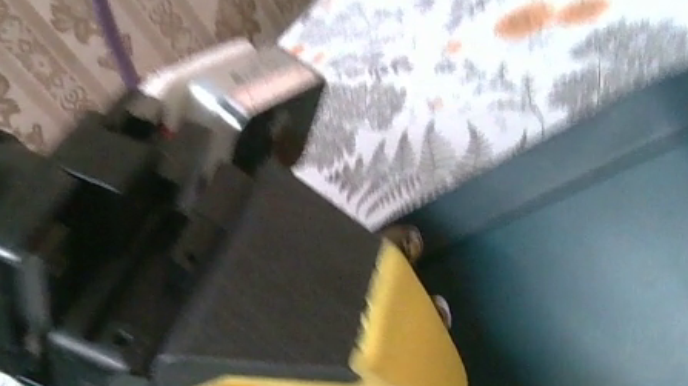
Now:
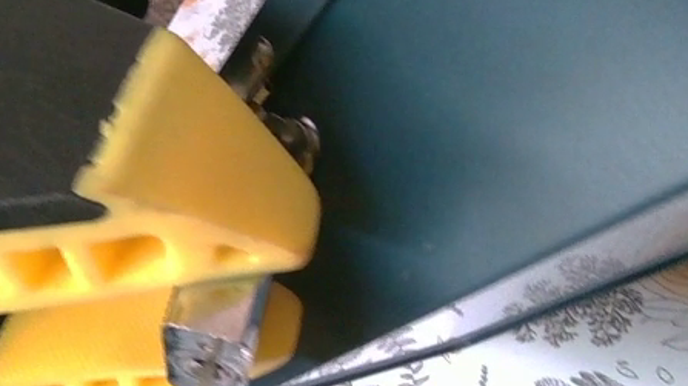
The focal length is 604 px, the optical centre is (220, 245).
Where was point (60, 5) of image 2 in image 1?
[317, 201]
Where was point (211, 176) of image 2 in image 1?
[420, 353]
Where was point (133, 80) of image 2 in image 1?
[375, 284]
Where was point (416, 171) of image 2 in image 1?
[538, 366]
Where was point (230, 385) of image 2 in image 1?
out of view
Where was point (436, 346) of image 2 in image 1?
out of view
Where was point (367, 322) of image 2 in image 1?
out of view
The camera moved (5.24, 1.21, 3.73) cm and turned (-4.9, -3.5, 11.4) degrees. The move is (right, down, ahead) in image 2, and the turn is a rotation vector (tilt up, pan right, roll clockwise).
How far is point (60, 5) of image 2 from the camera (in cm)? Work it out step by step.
In image 1: (317, 201)
Lens distortion: small
Corrected for the turn = (317, 201) rotated by (4.9, 3.5, -11.4) degrees = (340, 126)
Parallax in x = 340 − 60 = 280 px
Pixels from centre = 340 − 220 = 120 px
Depth = (focal length × move right − pixels from centre × move ahead) ÷ parallax = (604 × 5.24 − 120 × 3.73) ÷ 280 = (3164.96 − 447.6) ÷ 280 = 2717.36 ÷ 280 = 9.7 cm
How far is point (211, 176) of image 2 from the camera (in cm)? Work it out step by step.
In image 1: (420, 353)
Lens distortion: small
Corrected for the turn = (420, 353) rotated by (4.9, 3.5, -11.4) degrees = (472, 257)
Parallax in x = 472 − 211 = 261 px
Pixels from centre = 472 − 220 = 252 px
Depth = (focal length × move right − pixels from centre × move ahead) ÷ parallax = (604 × 5.24 − 252 × 3.73) ÷ 261 = (3164.96 − 939.96) ÷ 261 = 2225 ÷ 261 = 8.5 cm
